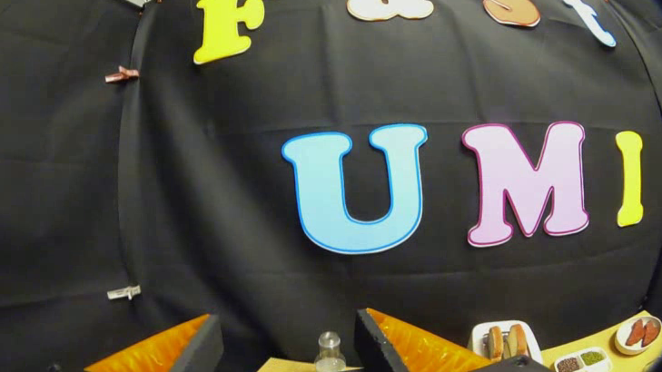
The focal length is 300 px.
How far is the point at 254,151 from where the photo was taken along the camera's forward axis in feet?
2.268

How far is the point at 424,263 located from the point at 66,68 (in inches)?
43.70

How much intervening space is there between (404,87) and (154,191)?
0.741 meters

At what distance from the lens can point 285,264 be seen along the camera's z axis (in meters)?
0.648

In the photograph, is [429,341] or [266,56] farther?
[266,56]

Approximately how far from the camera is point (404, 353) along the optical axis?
100 millimetres

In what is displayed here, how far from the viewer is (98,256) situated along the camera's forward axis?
1.885 feet

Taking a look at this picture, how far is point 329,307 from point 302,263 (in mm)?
134

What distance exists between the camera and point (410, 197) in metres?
0.618

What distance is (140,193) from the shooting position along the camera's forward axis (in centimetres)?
71.6

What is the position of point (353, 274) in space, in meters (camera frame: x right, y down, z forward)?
(0.055, 0.223, 0.620)

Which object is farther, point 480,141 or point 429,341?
point 480,141

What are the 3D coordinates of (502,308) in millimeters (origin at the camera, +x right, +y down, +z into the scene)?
(426, 322, 549)

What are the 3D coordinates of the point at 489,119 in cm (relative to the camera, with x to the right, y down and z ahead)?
(37.1, -17.2, 58.1)

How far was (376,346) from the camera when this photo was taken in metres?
0.110

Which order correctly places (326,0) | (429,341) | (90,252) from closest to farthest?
(429,341) < (90,252) < (326,0)

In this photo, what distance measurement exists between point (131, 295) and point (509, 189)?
1033 mm

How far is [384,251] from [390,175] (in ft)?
0.620

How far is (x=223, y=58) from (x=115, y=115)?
40.0 centimetres

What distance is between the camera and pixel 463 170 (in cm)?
59.8

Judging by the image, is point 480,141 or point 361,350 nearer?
point 361,350

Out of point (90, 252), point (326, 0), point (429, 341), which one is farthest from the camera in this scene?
point (326, 0)

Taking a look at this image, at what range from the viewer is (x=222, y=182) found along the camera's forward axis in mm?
698
